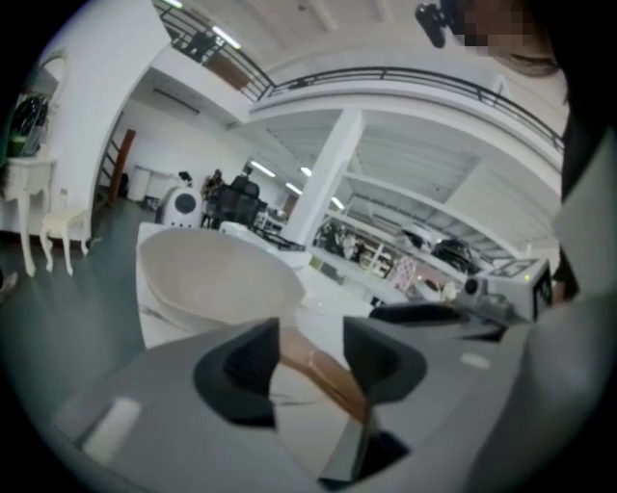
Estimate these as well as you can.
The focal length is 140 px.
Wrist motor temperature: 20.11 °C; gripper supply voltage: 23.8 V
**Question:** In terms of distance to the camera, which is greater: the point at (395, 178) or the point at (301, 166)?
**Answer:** the point at (301, 166)

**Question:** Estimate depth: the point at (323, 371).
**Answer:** approx. 0.3 ft

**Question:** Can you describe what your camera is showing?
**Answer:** A fisheye view past two dark gripper jaws shows a pale rounded object on a white surface, inside a large white hall with an upper level behind railings.

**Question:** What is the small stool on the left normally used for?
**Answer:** It is normally used for sitting on.

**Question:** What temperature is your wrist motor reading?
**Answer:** 20.11 °C

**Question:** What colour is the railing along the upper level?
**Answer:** Black

